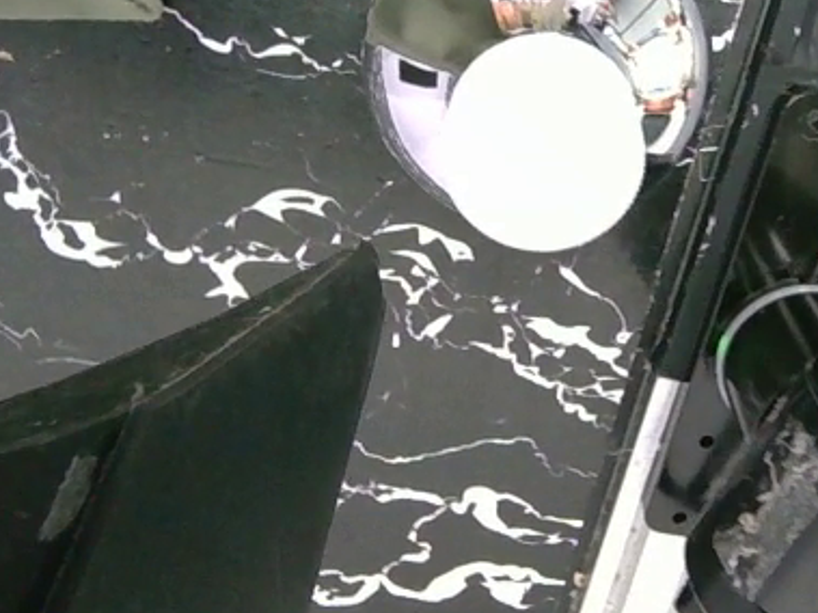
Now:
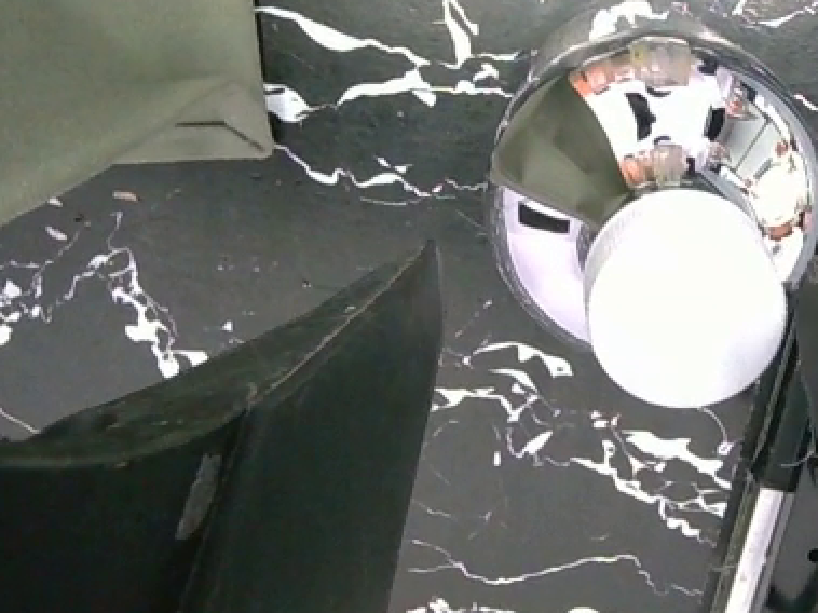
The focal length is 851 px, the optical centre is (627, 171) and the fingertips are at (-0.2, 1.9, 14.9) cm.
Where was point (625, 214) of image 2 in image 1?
[493, 54]
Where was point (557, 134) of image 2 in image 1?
out of view
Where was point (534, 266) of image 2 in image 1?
[416, 129]
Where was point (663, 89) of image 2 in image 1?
out of view
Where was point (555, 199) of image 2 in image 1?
[432, 52]
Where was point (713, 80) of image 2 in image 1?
out of view
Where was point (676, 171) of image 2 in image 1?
[557, 20]
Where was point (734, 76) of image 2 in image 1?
out of view
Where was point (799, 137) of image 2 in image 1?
[690, 12]
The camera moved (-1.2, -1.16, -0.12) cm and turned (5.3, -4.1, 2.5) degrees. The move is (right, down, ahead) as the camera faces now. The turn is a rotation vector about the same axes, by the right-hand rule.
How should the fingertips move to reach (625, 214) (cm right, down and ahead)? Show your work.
Same point in image 1: (493, 54)
Lens distortion: small
Corrected for the turn = (493, 54) rotated by (-5.3, 4.1, -2.5) degrees = (552, 139)
Disparity in y = 139 - 214 = -75 px
Pixels from centre = 139 - 171 = -32 px
Depth = (focal length * move down - pixels from centre * move ahead) / disparity = (851 * (-1.16) - (-32) * (-0.12)) / (-75) = (-987.16 - 3.84) / (-75) = -991 / (-75) = 13.2 cm
Right of the camera = (x - centre x) * depth / focal length = (625 - 627) * 13.2 / 851 = 0.0 cm
Down from the camera = (y - centre y) * depth / focal length = (214 - 171) * 13.2 / 851 = 0.7 cm
Offset = (right, down, depth) - fingertips = (0.0, 0.7, 13.2) - (-0.2, 1.9, 14.9) = (0.2, -1.2, -1.7) cm
Would closing now pinch that exact spot? no
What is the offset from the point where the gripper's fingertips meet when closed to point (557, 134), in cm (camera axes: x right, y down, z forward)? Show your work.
Same point in image 1: out of view, so can't triangulate
Depth ~ 17.0 cm
Right of the camera = (x - centre x) * depth / focal length = (557 - 627) * 17.0 / 851 = -1.4 cm
Down from the camera = (y - centre y) * depth / focal length = (134 - 171) * 17.0 / 851 = -0.7 cm
Offset = (right, down, depth) - fingertips = (-1.4, -0.7, 17.0) - (-0.2, 1.9, 14.9) = (-1.2, -2.6, 2.1) cm
Would closing now pinch that exact spot? no
